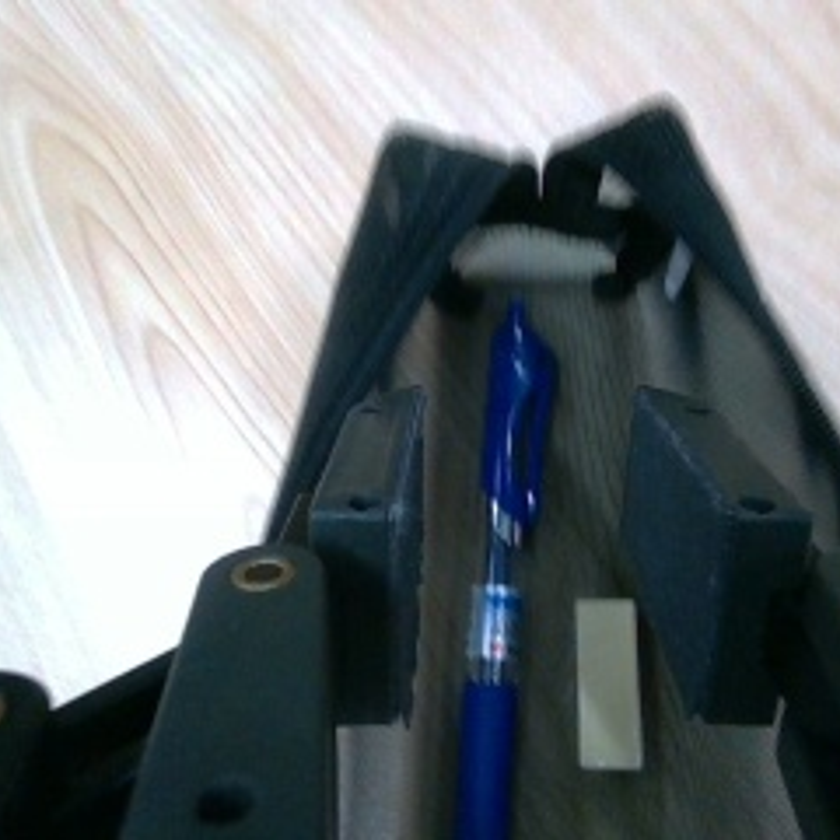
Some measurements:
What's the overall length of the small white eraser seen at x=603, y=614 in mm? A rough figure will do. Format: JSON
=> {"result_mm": 35}
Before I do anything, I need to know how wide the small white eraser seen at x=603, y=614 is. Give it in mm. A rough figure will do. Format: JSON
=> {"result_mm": 12}
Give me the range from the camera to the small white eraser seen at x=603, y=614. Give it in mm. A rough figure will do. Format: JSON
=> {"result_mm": 173}
